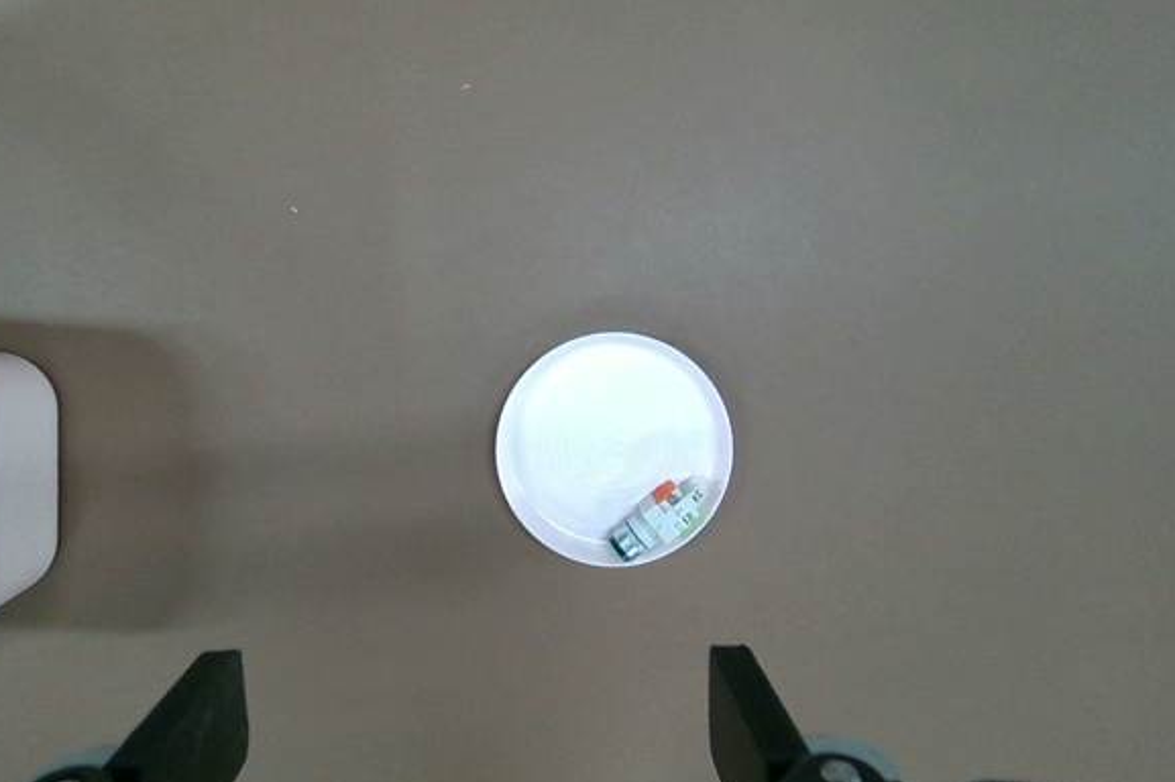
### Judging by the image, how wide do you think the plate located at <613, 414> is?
184 millimetres

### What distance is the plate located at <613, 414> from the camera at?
623 millimetres

